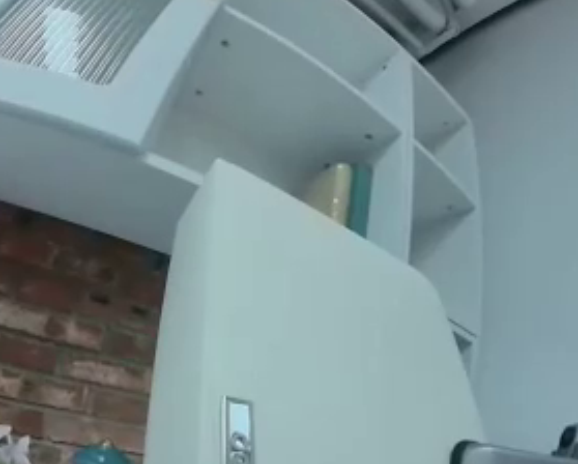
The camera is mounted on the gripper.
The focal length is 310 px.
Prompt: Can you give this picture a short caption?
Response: Looking up at white kitchen-style shelving

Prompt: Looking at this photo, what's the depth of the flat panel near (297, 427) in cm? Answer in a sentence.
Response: Looking through the camera, the flat panel near (297, 427) is about 8.2 cm away.

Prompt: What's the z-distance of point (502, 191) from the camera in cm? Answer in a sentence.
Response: Point (502, 191) has a depth from the camera of 96.0 cm.

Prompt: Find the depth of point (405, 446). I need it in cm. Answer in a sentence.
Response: The range from the camera to point (405, 446) is 9.7 cm.

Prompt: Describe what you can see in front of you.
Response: I'm looking up at a tall white cabinet or appliance with rounded edges and a silvery fitting on its front. Behind and above it are pale open shelves, mostly empty apart from a couple of book-like items, and a cupboard door with a ribbed glass pane. There's a brick wall on the left and a plain grey wall on the right.

